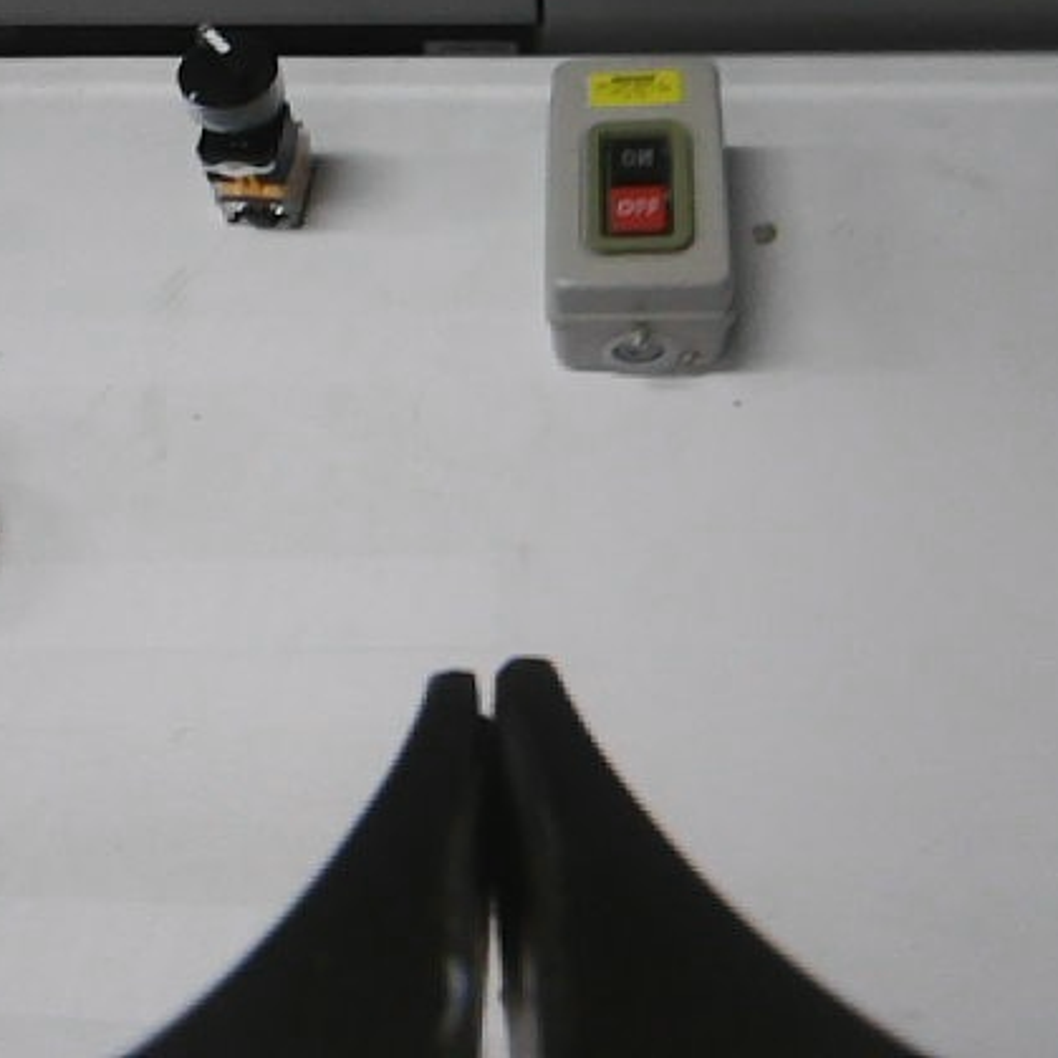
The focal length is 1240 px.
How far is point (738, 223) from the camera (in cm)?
44.4
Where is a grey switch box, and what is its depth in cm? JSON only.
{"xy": [637, 231], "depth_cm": 38.2}
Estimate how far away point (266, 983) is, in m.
0.067
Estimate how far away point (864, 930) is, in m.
0.322
